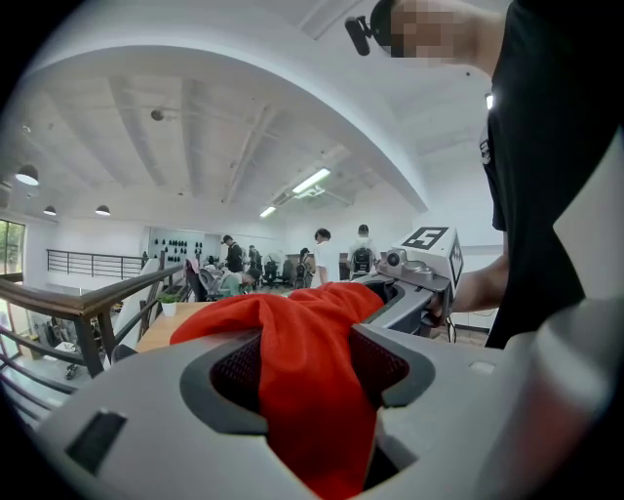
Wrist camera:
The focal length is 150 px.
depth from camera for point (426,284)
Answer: 0.14 m
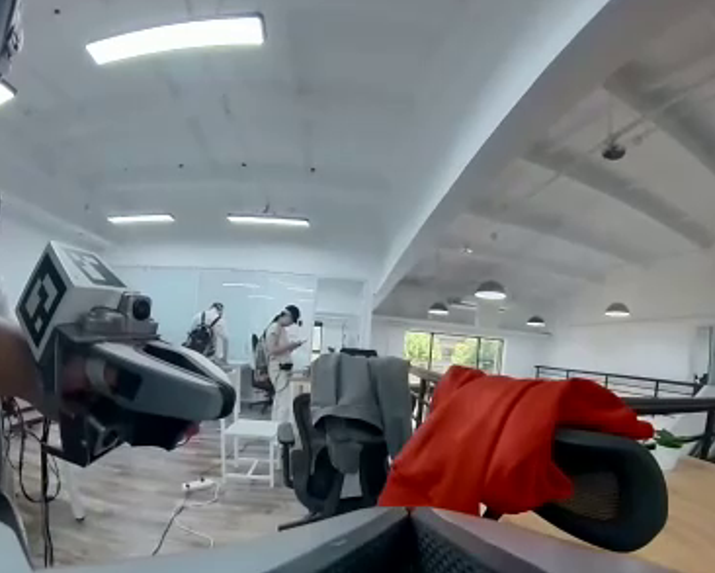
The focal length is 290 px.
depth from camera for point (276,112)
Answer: 3.58 m
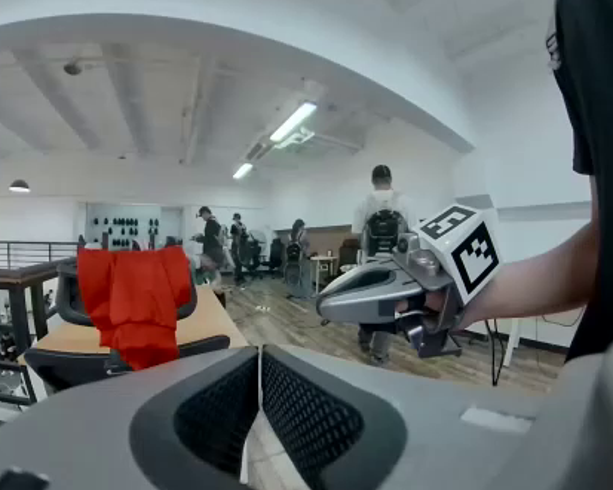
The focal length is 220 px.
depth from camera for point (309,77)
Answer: 1.22 m
